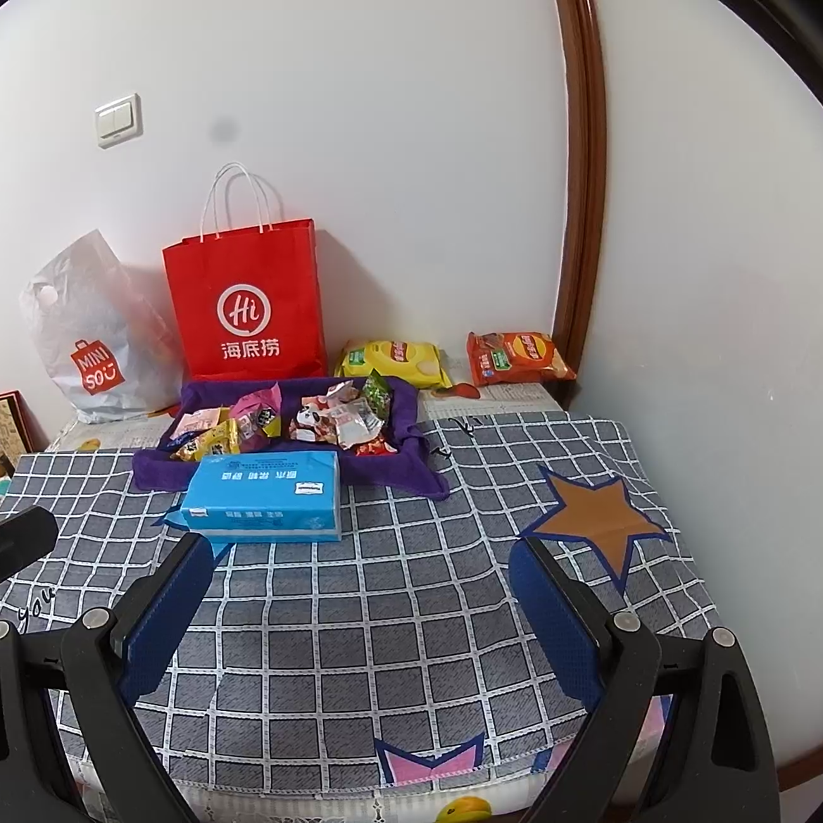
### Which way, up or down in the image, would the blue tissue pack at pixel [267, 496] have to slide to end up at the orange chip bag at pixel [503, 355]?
up

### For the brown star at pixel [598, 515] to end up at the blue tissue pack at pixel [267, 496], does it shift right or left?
left

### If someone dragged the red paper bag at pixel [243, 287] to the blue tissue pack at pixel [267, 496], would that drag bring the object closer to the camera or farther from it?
closer

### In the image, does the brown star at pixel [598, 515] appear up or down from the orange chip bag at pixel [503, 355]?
down

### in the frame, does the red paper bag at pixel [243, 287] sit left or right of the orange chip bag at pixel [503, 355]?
left

